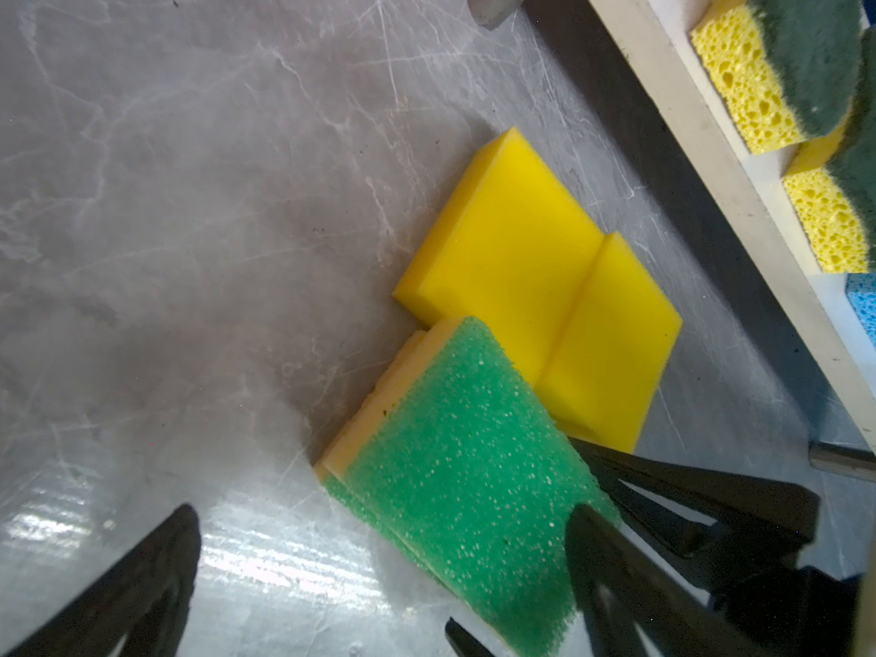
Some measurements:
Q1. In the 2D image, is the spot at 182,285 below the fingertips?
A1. No

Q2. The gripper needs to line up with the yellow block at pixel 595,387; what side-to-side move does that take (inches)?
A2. 4.0 inches right

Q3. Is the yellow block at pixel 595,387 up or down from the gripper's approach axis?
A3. Down

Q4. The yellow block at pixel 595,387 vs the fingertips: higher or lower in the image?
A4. Higher

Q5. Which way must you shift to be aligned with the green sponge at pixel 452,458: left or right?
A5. Right

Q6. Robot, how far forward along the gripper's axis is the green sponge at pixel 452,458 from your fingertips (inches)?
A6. Around 1.3 inches

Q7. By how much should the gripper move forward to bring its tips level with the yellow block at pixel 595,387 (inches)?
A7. Around 3.3 inches

